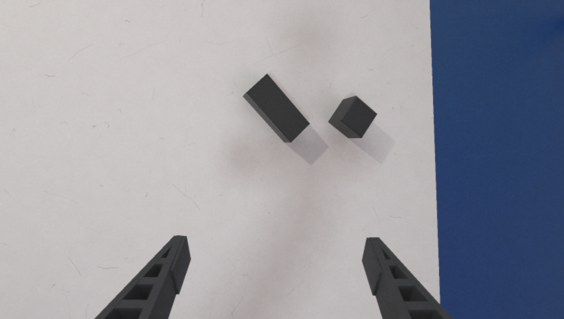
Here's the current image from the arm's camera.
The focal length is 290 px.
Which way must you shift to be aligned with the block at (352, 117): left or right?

right

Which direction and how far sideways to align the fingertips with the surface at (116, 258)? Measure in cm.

left by 17.8 centimeters

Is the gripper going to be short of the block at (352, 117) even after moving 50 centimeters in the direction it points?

no

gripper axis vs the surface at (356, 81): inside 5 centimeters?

no

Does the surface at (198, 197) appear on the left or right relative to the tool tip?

left

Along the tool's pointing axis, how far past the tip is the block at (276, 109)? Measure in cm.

approx. 21.0 centimeters

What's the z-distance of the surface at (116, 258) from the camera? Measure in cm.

approx. 32.1 centimeters

